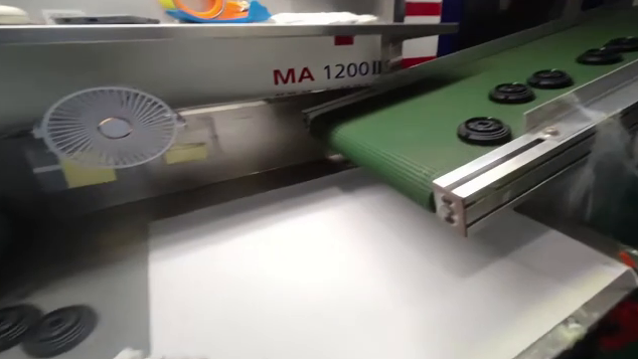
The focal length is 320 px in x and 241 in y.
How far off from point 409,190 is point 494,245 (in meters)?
0.215

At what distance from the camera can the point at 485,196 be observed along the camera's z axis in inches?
13.09

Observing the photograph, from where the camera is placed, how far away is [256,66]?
25.65 inches

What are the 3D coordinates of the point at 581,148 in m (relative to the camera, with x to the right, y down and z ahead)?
(0.332, -0.049, 0.385)

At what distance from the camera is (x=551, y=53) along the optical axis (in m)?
0.600

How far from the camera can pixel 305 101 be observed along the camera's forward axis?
30.62 inches

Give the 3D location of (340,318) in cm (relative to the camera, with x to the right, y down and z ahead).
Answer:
(2.6, 20.2, 42.0)

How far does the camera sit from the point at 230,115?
2.002 ft

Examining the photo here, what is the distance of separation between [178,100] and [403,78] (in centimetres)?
48.2

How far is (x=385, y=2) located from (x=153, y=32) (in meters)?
0.467

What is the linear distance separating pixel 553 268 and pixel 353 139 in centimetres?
35.2

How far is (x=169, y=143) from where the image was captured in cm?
46.8

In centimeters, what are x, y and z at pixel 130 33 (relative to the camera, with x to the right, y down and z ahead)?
(-31.7, -31.6, 47.7)

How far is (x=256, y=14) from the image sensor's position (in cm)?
45.1

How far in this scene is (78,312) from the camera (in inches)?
17.36

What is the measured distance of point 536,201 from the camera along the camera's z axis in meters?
0.591
